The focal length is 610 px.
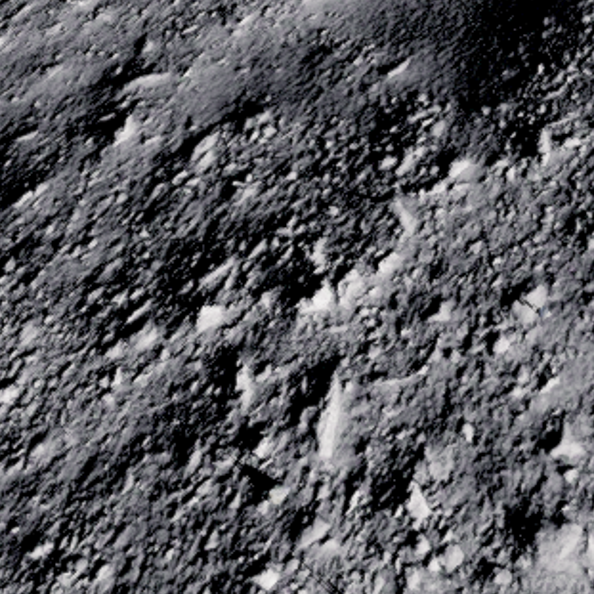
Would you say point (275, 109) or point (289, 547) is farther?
point (275, 109)

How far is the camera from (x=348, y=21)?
7.03ft

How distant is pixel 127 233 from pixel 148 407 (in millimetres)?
577

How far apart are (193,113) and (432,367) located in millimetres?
1257

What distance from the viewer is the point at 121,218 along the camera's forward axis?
197cm

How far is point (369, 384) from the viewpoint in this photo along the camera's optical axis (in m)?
1.48

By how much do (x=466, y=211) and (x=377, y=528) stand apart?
2.64 feet

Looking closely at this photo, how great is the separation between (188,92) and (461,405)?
1484mm

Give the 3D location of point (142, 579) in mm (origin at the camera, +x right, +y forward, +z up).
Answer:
(-310, 1437, -570)

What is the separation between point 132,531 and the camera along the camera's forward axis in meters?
1.49

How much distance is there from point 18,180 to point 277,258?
107 centimetres

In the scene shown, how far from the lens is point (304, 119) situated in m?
1.96

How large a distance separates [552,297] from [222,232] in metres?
0.94

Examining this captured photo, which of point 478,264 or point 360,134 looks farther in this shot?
point 360,134

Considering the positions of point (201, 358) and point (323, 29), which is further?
point (323, 29)

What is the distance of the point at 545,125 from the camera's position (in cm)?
166

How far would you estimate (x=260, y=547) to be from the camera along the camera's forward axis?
4.56 ft

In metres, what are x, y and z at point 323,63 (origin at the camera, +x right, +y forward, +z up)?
(0.10, 2.07, 0.83)

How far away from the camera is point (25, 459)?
5.44ft

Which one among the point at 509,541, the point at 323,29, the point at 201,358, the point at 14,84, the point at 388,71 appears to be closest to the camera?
the point at 509,541

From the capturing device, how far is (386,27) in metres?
2.06

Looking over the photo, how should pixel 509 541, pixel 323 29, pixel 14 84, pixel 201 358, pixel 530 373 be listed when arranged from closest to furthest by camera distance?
pixel 509 541, pixel 530 373, pixel 201 358, pixel 323 29, pixel 14 84

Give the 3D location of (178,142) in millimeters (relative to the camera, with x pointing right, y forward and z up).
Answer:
(-396, 2072, 536)
